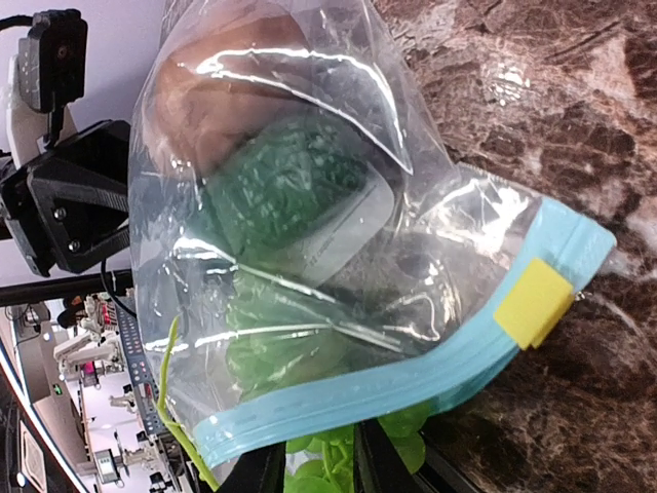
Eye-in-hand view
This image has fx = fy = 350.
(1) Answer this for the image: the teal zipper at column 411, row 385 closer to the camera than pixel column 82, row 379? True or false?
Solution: True
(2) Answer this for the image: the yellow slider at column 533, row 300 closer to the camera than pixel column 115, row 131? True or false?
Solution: True
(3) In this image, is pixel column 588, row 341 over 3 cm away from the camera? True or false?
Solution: True
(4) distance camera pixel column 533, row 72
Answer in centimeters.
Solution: 6.7
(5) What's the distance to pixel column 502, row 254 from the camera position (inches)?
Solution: 3.2
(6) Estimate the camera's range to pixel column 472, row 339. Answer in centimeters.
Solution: 7.9
